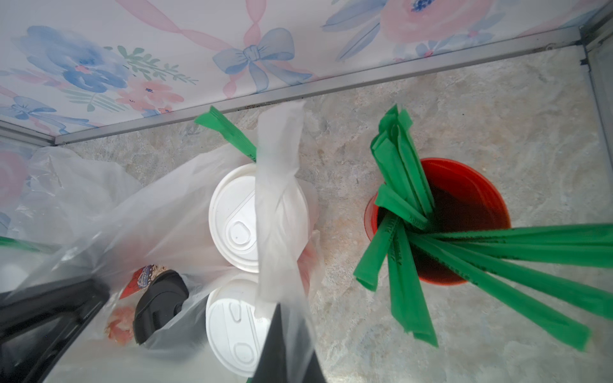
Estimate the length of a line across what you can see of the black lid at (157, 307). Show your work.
Real size: about 3.9 cm
Opposite edges: (144, 293), (169, 320)
Apparent size = sqrt((169 - 144)^2 + (320 - 293)^2) = 37 px
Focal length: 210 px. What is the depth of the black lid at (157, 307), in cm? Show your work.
Depth = focal length * real size / apparent size = 210 * 3.9 / 37 = 22.1 cm
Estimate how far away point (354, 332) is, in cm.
33.2
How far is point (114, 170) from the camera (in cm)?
51.5
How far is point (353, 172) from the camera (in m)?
0.363
